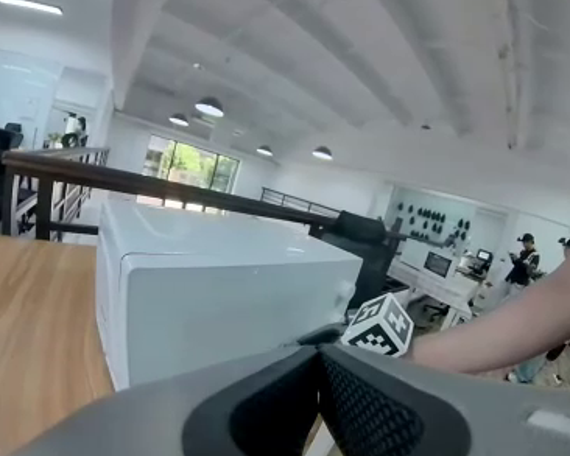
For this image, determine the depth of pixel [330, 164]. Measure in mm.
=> 5949 millimetres
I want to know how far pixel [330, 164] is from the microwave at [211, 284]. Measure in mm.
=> 6091 millimetres
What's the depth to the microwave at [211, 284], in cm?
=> 25.1 centimetres
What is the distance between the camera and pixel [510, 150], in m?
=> 3.408 metres
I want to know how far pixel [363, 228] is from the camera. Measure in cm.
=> 145.5 centimetres
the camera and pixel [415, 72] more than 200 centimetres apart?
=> yes
